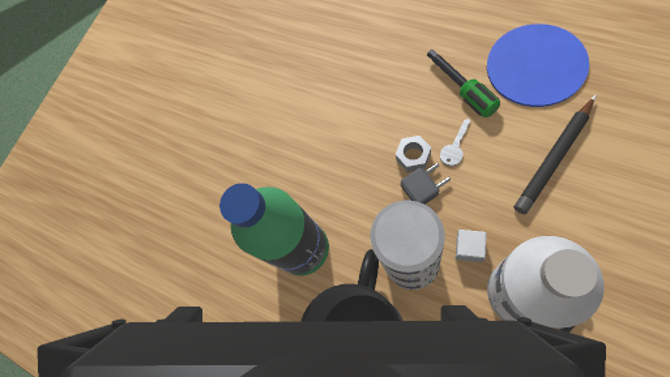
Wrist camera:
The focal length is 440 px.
For this image, determine the depth of the marker at pixel (554, 158). Answer: approx. 430 mm
Work out how far the can at pixel (409, 243) is from the camera's viewpoint. Answer: approx. 311 mm
Measure how far the bottle at pixel (274, 228) and the charger at pixel (422, 185) are from each other. Answer: approx. 179 mm
Judging from the image, how far is the marker at pixel (554, 158) from the key at pixel (455, 149)? Answer: approx. 93 mm
Can you estimate how far the surface at (320, 110) is from the surface at (571, 141)? Answer: approx. 264 mm
